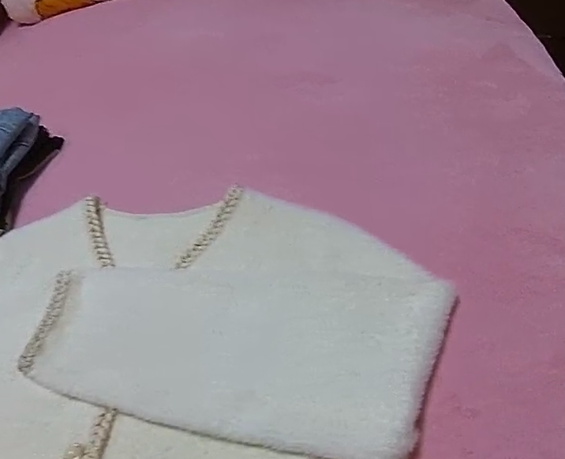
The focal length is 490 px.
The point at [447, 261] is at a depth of 464 millimeters.
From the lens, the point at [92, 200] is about 575 millimeters away.
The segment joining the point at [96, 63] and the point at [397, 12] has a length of 623 millimeters.
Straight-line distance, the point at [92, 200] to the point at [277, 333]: 310 millimeters.
